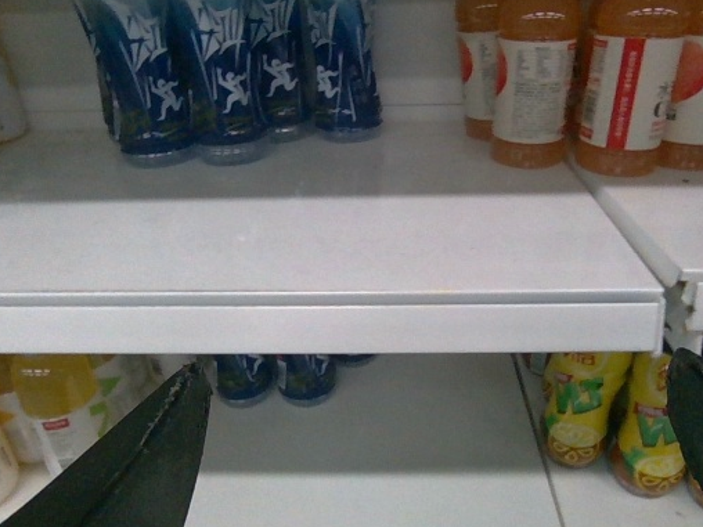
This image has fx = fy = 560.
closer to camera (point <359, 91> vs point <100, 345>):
point <100, 345>
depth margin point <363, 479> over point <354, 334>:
10 inches
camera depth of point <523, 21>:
17 inches
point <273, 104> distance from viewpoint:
22 inches
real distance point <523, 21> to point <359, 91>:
7 inches
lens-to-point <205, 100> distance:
19 inches
